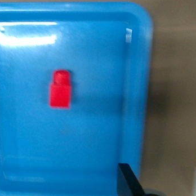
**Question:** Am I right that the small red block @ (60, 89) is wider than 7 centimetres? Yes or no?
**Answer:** No

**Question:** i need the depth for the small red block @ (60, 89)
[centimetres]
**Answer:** From where the picture was taken, the small red block @ (60, 89) is about 33 centimetres away.

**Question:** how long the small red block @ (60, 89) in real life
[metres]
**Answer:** Measured end to end, the small red block @ (60, 89) is approximately 0.06 metres.

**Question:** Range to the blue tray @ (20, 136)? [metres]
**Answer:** Along the camera's viewing axis, the blue tray @ (20, 136) is 0.39 metres out.

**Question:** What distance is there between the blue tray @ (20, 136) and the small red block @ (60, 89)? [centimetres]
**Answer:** The distance from the blue tray @ (20, 136) to the small red block @ (60, 89) is 12 centimetres.

